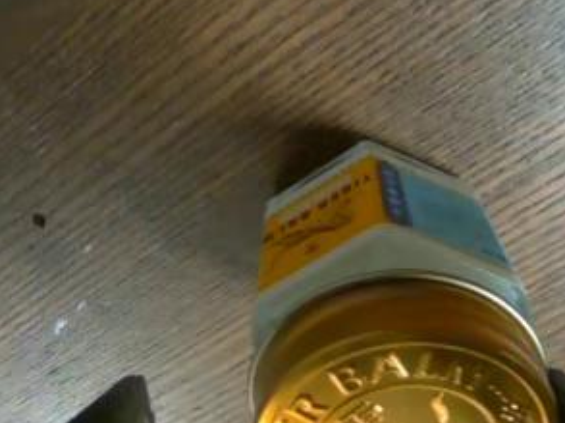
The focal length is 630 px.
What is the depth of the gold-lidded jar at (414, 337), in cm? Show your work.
True span ≈ 3.5 cm
Edges: (257, 337), (535, 337)
Apparent span = 535 - 257 = 278 px
Distance from the camera = focal length · true span / apparent span = 630 · 3.5 / 278 = 7.9 cm
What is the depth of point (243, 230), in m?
0.122
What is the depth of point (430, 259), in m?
0.079
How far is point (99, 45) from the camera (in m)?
0.106
